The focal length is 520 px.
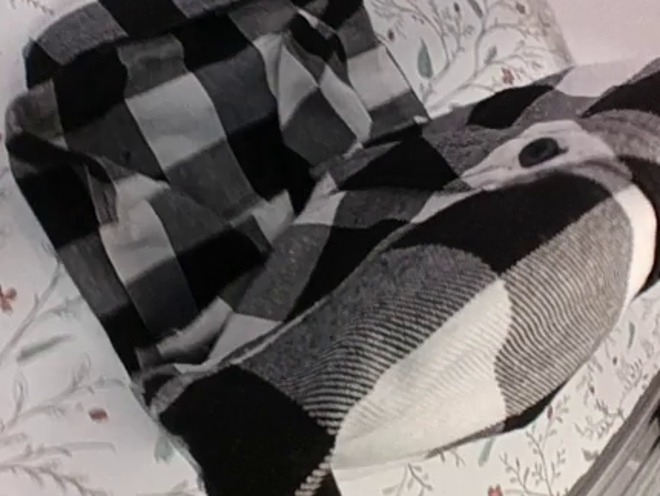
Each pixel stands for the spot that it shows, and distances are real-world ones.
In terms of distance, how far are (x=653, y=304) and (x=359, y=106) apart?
14.89 inches

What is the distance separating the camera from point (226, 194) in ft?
0.82

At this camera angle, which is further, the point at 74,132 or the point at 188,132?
the point at 188,132

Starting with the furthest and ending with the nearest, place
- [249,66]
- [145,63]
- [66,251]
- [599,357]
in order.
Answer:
1. [599,357]
2. [249,66]
3. [145,63]
4. [66,251]

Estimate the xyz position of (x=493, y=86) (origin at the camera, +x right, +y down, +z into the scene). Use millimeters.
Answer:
(128, -122, 379)

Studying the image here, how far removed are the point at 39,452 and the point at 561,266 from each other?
22.3 cm

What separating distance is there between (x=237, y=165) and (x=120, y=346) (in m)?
0.10

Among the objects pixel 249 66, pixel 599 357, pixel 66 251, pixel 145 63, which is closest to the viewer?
pixel 66 251

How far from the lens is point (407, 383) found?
0.256 feet

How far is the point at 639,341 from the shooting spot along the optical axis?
43.8cm

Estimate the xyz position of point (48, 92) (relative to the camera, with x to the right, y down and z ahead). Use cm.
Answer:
(-12.8, -7.0, 20.7)

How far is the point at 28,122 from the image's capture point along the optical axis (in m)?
0.20

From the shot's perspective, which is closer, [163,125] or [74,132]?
[74,132]

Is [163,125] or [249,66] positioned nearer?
[163,125]

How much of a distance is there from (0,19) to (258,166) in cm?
15.9

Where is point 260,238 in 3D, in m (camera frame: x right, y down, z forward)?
(-0.034, -0.004, 0.252)

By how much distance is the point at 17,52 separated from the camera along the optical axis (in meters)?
0.21

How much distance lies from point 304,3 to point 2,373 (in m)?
0.25

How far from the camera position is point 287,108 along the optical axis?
0.27m

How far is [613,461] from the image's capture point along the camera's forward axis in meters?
0.40

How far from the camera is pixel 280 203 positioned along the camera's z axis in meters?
0.26

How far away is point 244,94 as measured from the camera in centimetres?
26.2

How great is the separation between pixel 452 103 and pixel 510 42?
110 mm
